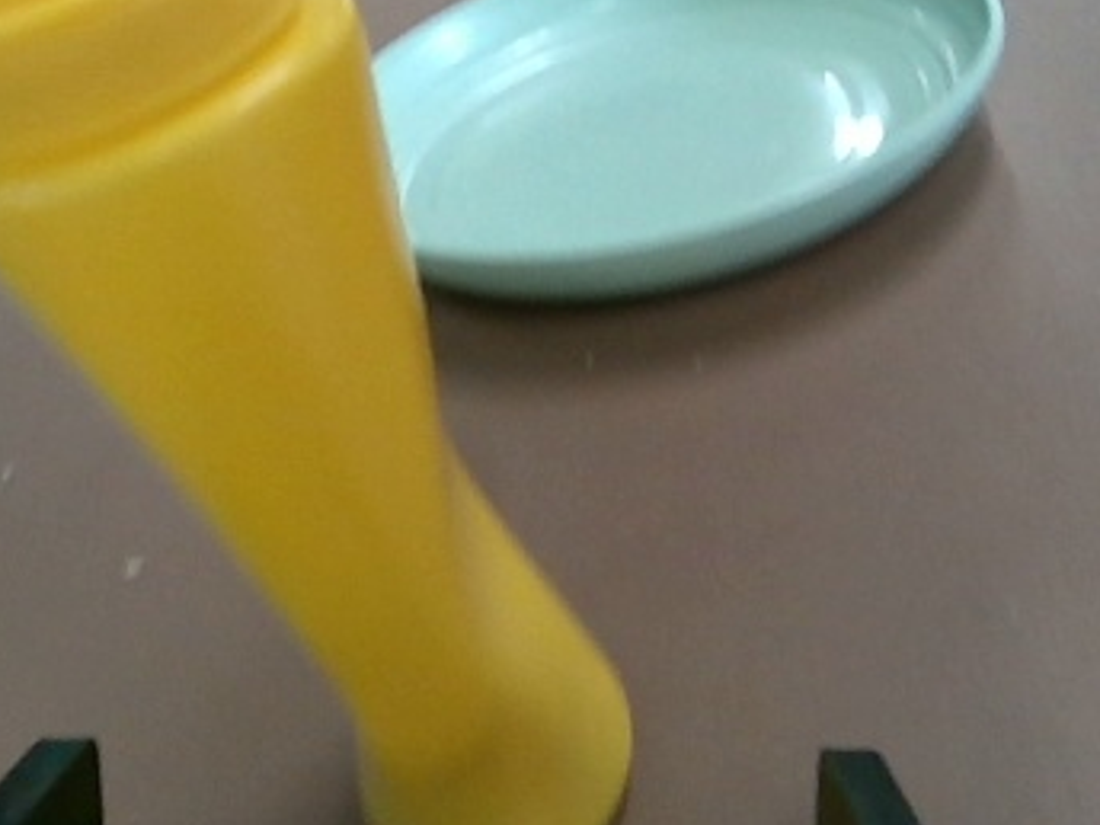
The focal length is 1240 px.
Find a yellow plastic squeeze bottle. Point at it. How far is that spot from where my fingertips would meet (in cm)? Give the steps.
Where the fingertips would meet: at (469, 775), depth ≈ 16.4 cm
Yellow plastic squeeze bottle: at (142, 81), depth ≈ 11.0 cm
Forward = object depth − fingertip depth = 11.0 − 16.4 = -5.4 cm
Right of the fingertips ≈ -2.6 cm
Down from the fingertips ≈ -8.1 cm
Total distance = √(forward² + right² + down²) = √((-5.4)² + (-2.6)² + (-8.1)²) = 10.1 cm
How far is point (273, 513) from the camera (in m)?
0.14
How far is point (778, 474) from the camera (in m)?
0.25
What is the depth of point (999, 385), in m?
0.25
